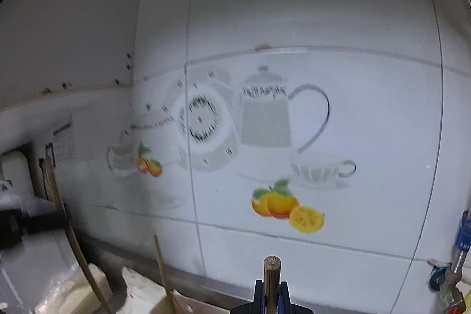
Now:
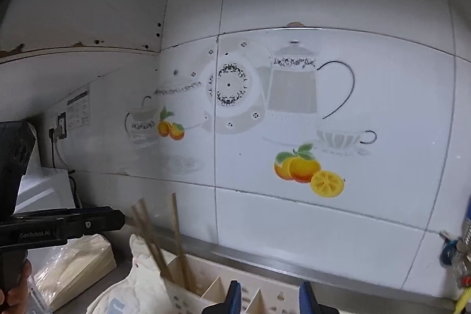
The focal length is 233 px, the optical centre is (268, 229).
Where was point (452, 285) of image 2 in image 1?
[443, 307]
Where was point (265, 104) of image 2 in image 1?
[237, 138]
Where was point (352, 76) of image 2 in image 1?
[327, 102]
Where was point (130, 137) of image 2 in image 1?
[113, 171]
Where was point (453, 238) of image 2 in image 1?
[441, 265]
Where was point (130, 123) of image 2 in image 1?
[111, 157]
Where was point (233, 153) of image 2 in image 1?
[211, 190]
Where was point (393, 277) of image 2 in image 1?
[381, 304]
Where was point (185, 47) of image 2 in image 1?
[155, 79]
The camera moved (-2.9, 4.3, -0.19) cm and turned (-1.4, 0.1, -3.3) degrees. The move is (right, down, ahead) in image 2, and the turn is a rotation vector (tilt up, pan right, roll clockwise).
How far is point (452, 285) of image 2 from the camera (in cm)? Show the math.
Match in image 1: (443, 307)
Lens distortion: too large to triangulate
Depth by eye ≈ 28.2 cm
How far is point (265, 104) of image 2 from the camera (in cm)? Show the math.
Match in image 1: (237, 138)
Lens distortion: too large to triangulate
Depth by eye ≈ 27.9 cm
